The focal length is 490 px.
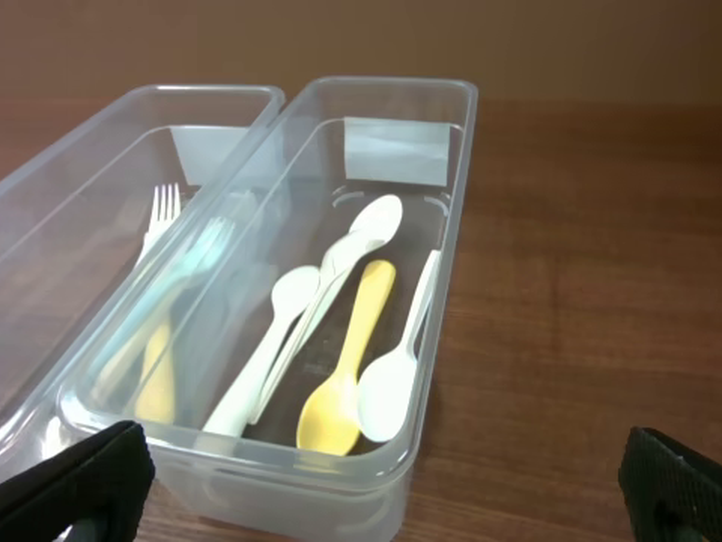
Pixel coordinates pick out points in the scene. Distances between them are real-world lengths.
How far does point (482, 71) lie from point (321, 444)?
46.9 cm

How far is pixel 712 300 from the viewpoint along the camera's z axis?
318 millimetres

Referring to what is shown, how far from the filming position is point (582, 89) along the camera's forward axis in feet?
1.80

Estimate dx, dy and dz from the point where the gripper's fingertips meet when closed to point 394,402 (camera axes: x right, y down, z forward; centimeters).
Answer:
(1.4, 3.7, 16.9)

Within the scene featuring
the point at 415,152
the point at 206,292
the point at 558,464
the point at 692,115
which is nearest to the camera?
the point at 558,464

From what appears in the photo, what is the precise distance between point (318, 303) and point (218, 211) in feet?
0.29

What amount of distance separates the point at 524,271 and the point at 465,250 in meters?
0.05

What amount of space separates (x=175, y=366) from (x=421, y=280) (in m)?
0.17

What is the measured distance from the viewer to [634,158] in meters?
0.46

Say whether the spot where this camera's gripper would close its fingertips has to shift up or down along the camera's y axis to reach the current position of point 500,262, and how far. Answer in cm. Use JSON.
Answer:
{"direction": "up", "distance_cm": 4.1}

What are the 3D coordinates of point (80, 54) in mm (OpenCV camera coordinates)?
(-358, -277, 637)

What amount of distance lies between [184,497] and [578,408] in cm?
20.8

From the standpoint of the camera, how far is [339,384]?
10.85 inches

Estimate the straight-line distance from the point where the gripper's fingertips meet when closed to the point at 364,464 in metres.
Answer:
0.07

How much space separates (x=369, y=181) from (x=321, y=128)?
0.07 m

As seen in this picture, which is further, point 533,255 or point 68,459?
point 533,255

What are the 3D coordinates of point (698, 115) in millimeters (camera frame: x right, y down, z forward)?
(377, -174, 521)

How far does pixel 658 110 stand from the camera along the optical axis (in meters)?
0.54

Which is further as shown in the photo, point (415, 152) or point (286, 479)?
point (415, 152)

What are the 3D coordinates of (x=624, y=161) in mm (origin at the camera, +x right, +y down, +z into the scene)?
(257, -106, 460)

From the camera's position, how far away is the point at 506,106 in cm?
56.9

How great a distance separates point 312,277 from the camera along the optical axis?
0.35 meters

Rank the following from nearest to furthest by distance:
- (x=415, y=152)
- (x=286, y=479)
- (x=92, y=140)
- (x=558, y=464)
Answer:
1. (x=286, y=479)
2. (x=558, y=464)
3. (x=92, y=140)
4. (x=415, y=152)

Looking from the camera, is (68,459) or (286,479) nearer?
(68,459)

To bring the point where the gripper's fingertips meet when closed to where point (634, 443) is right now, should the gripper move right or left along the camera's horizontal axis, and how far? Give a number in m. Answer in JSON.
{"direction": "right", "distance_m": 0.047}

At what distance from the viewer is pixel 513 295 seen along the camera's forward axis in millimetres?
337

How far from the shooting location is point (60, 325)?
347mm
